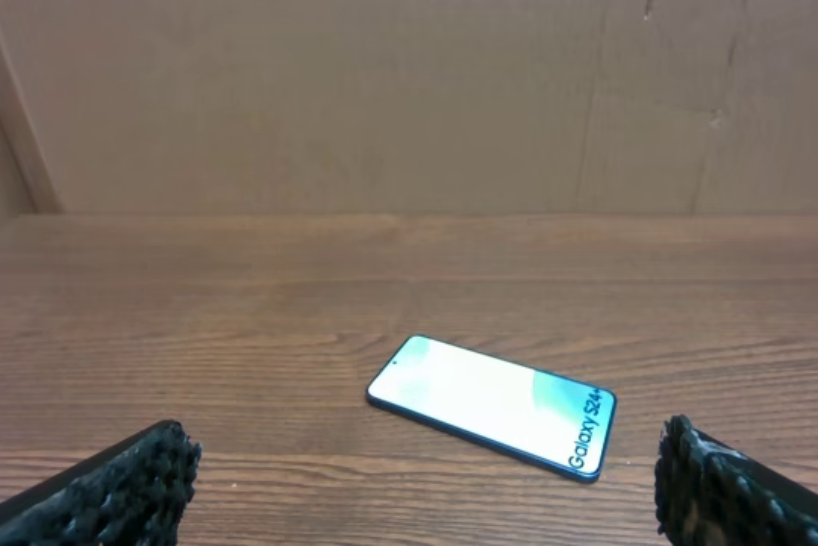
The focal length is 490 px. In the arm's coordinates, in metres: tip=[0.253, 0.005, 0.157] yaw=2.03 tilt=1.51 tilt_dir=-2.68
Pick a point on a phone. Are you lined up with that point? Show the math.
Phone: pixel (515, 408)
Where the gripper would land, going straight down: below the image
Offset right in the image ≈ 0.054 m
Offset up in the image ≈ 0.168 m
Image right, in the arm's axes = (cos(yaw), sin(yaw)) = (cos(2.03), sin(2.03)) = (-0.443, 0.896)
Image up, in the arm's axes = (-sin(yaw), cos(yaw)) = (-0.896, -0.443)
Move = offset right × image right + offset up × image up = 0.054 × (-0.443, 0.896) + 0.168 × (-0.896, -0.443) = (-0.174, -0.026) m
Target = tip + move = (0.253, 0.005) + (-0.174, -0.026) = (0.079, -0.021) m
Length of the move = √((-0.174)² + (-0.026)²) = 0.176 m
Lined up (within 0.02 m)? 0.176 ≥ 0.02, so no
